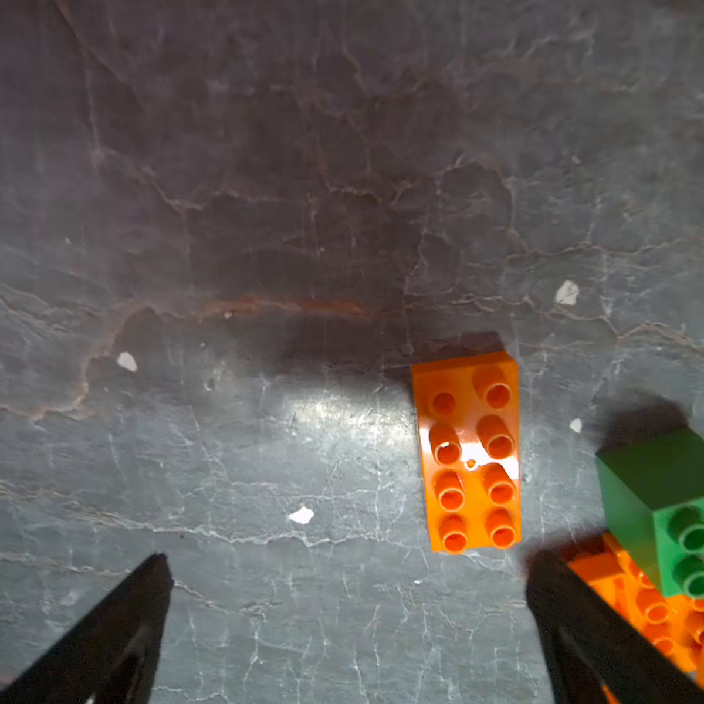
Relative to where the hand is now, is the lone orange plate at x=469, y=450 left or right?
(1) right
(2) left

(1)

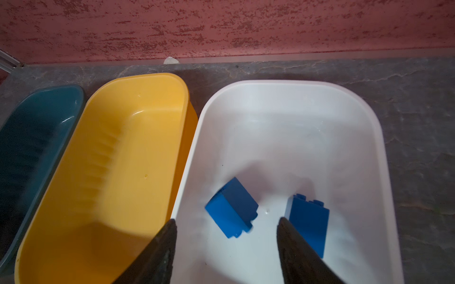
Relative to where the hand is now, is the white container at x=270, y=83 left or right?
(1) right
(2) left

(1)

